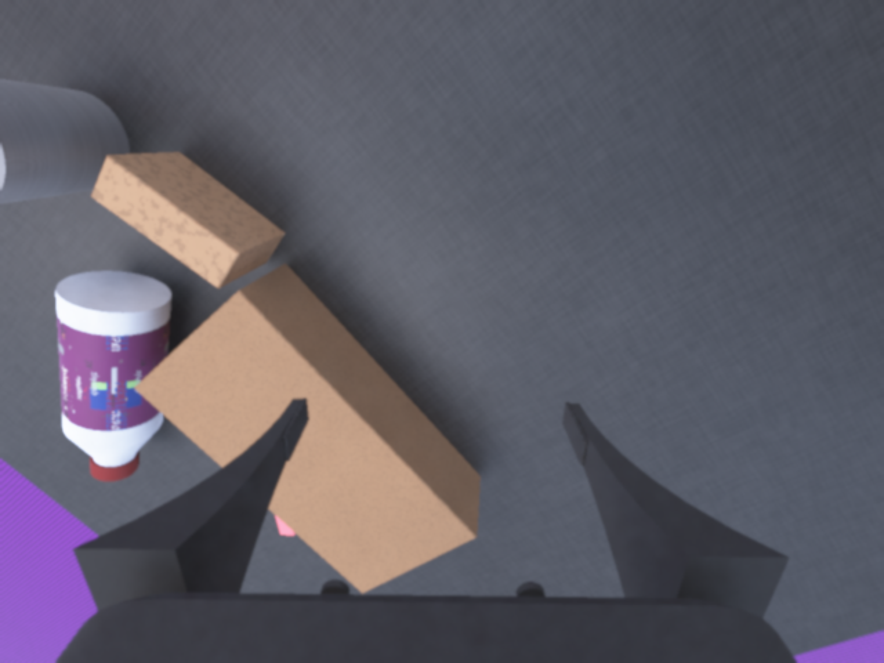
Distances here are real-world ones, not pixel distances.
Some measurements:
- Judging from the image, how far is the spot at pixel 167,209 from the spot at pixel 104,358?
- 10.9 centimetres
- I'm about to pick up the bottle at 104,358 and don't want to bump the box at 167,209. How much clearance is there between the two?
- 5.3 centimetres
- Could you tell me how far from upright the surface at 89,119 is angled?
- 2°
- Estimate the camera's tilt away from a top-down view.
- 24°
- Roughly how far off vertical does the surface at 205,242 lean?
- 90°
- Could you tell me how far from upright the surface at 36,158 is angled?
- 1°
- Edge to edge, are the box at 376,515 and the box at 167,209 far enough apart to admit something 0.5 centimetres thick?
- yes
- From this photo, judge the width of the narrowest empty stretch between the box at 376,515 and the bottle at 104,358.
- 0.5 centimetres
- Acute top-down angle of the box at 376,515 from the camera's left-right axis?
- 51°
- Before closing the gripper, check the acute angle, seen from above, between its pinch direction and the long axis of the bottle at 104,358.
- 73°
